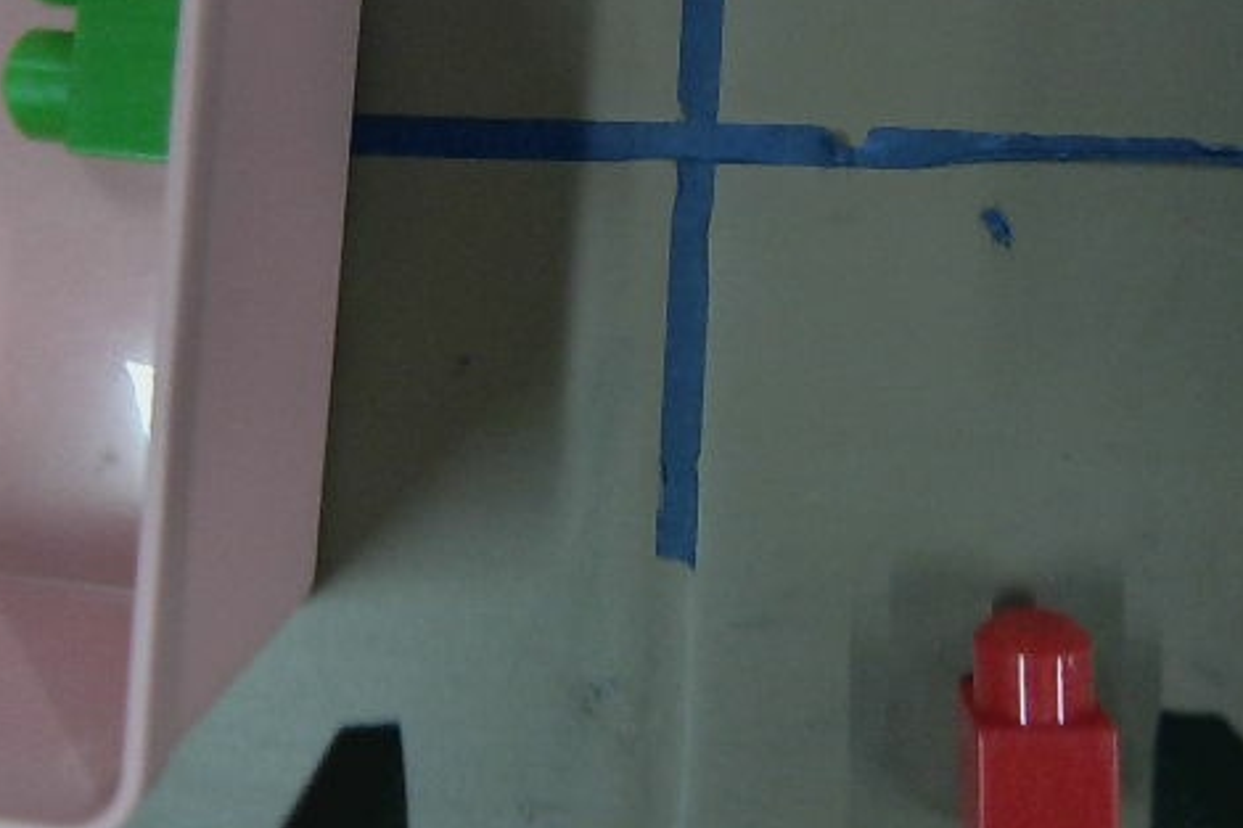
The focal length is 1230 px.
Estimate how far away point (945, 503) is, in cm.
29.9
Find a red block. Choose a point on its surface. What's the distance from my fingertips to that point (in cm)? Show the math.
Where the fingertips would meet: at (774, 747), depth ≈ 16.0 cm
Red block: at (1038, 744), depth ≈ 27.0 cm
Ahead = object depth - fingertip depth = 27.0 - 16.0 = 11.0 cm
Right of the fingertips ≈ 6.7 cm
Down from the fingertips ≈ 3.9 cm
Distance = sqrt(ahead^2 + right^2 + down^2) = sqrt(11.0^2 + 6.7^2 + 3.9^2) = 13.5 cm
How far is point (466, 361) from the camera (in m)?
0.306
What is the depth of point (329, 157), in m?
0.284
